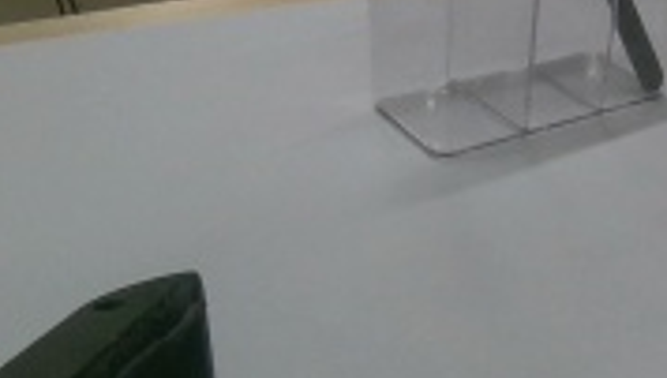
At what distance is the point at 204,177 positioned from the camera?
0.320 meters

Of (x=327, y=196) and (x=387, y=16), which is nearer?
(x=327, y=196)

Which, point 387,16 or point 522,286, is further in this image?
point 387,16

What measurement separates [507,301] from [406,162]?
92 mm

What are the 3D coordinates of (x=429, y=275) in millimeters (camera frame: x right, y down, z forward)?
(31, 28, 261)

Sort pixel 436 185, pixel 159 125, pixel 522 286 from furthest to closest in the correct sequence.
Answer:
1. pixel 159 125
2. pixel 436 185
3. pixel 522 286

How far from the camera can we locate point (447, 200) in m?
0.297

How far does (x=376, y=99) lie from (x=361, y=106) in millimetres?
11

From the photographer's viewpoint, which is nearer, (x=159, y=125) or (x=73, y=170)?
(x=73, y=170)

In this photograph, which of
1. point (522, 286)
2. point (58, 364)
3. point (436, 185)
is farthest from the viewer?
point (436, 185)

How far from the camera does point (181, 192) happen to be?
0.312 metres

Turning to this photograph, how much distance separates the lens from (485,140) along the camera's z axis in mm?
327

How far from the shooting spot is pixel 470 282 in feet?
0.843

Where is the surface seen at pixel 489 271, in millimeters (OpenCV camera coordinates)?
(51, 27, 261)

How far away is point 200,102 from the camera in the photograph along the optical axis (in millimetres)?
375

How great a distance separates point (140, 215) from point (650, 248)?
0.579 feet

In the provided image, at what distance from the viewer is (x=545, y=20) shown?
1.014ft

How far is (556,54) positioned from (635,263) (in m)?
0.101

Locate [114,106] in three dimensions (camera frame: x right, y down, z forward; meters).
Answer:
(-0.090, -0.034, 0.375)

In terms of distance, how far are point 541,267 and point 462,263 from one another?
0.026 metres

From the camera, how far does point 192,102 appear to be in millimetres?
375

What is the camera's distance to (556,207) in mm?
290

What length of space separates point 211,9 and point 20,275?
0.293 m
